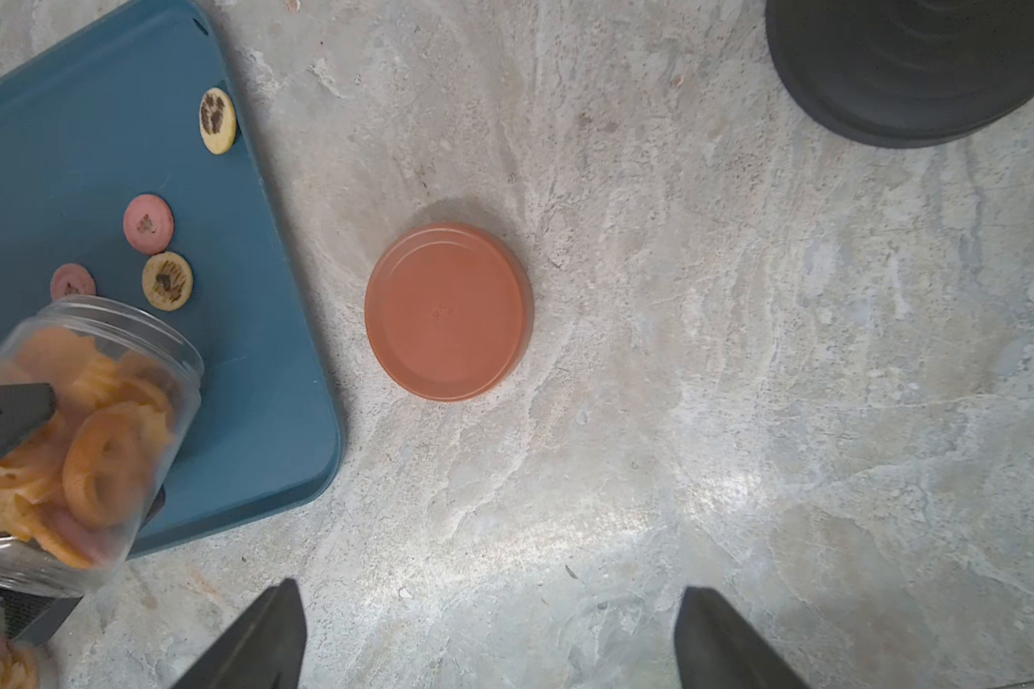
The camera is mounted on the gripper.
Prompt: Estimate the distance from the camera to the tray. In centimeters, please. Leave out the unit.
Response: 31.5

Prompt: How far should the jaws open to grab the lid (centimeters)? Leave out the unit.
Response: 8.5

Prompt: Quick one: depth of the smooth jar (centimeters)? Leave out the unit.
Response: 24.4

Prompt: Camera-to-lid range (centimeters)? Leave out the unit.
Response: 25.6

